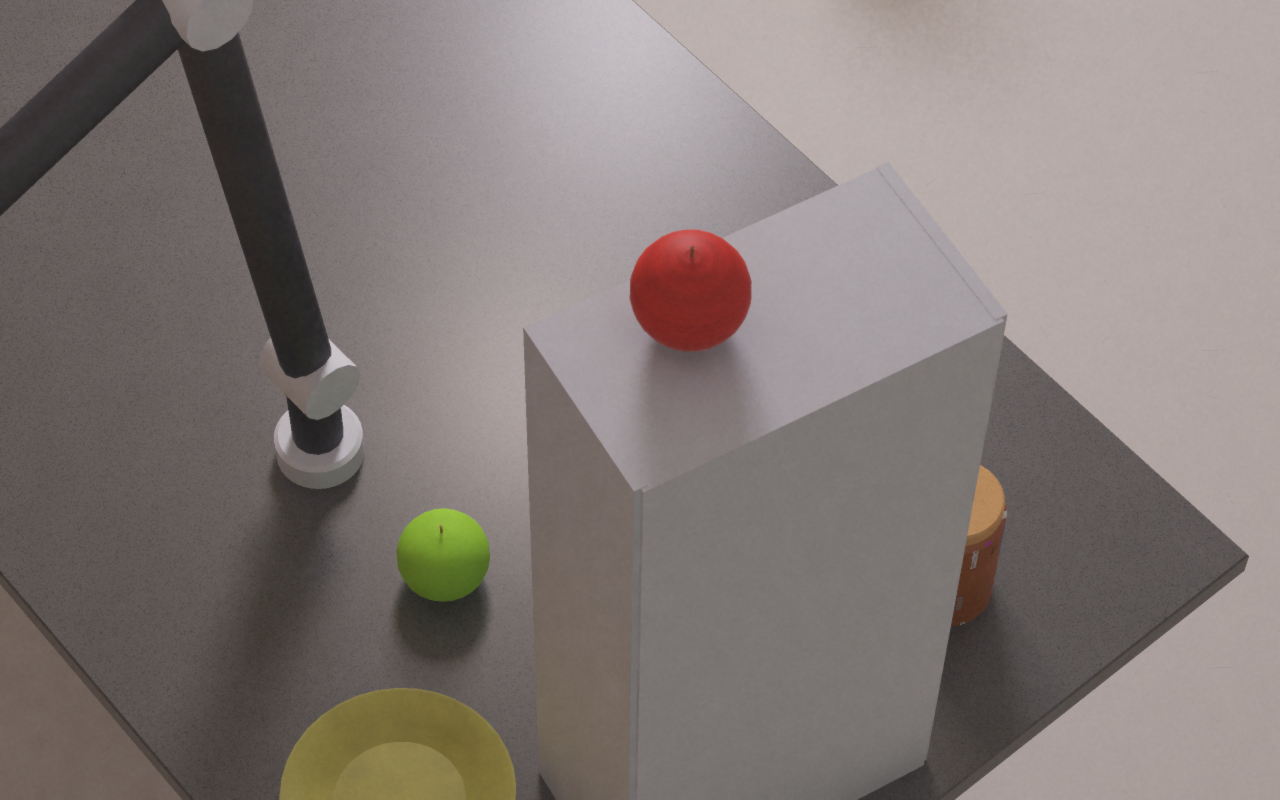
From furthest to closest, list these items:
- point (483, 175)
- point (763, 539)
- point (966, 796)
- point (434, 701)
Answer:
point (966, 796) > point (483, 175) > point (434, 701) > point (763, 539)

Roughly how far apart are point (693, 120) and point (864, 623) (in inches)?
32.76

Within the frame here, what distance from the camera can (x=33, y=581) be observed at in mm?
2804

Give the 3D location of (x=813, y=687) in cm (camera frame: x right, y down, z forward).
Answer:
(13.7, 22.6, 246.5)

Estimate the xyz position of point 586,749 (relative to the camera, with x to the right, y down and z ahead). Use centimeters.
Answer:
(-4.3, 28.0, 251.0)

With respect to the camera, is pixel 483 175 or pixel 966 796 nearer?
pixel 483 175

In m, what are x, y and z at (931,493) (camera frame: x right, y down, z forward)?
(0.215, 0.069, 2.312)

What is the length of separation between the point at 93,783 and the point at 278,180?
138.0 cm

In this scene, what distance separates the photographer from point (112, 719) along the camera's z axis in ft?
12.25

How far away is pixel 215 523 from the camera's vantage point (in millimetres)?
2841

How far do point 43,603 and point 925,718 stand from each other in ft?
2.60

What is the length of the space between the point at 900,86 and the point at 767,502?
86.21 inches

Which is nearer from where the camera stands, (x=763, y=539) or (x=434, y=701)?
(x=763, y=539)

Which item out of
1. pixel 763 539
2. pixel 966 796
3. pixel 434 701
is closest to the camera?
pixel 763 539

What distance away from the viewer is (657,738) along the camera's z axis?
2386 mm

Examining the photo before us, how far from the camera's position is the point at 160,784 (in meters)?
3.69

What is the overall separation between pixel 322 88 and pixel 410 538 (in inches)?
23.08

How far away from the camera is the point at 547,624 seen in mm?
2453

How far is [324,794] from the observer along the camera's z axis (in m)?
2.68

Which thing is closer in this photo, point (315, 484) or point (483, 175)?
point (315, 484)

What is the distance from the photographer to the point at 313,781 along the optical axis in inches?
105.56

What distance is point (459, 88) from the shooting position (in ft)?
10.28

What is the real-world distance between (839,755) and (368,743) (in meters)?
0.42
